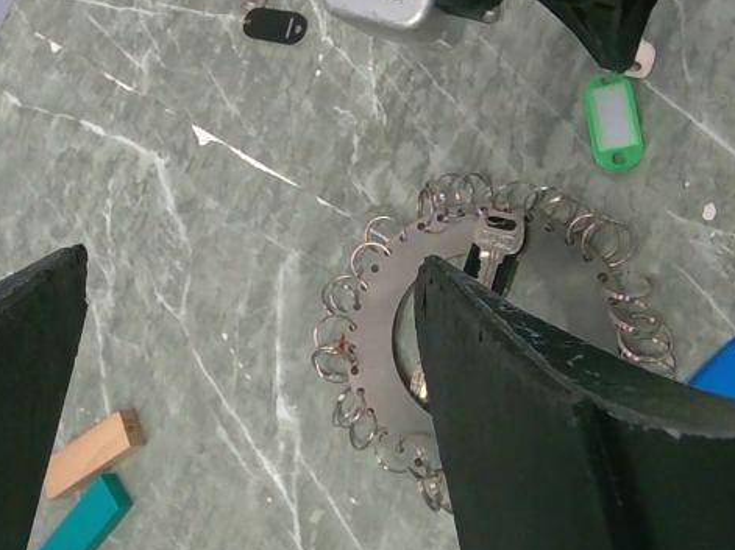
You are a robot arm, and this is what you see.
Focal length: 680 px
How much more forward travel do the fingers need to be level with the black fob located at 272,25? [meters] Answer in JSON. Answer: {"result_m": 0.289}
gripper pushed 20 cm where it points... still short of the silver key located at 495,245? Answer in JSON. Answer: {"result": false}
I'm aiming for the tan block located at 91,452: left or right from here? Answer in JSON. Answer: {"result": "left"}
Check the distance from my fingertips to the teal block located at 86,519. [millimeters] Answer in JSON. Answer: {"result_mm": 341}
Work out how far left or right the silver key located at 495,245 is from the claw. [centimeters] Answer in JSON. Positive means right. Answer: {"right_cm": 11.4}
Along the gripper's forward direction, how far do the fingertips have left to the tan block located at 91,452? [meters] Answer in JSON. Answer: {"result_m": 0.055}
